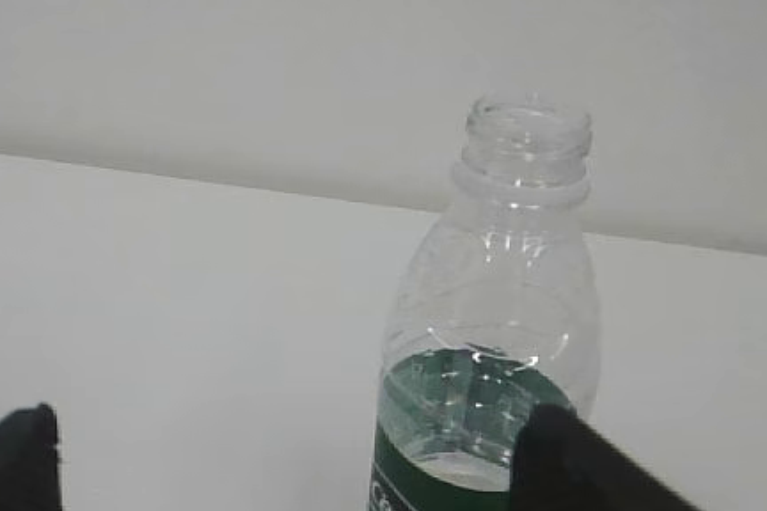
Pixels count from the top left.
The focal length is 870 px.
**How far ahead, along the approach direction, is the bottle from the gripper fingers? (in mm)**
Approx. 89 mm.

**What lateral offset separates the bottle from the gripper's fingertips? (in mm)**
Right: 54 mm.

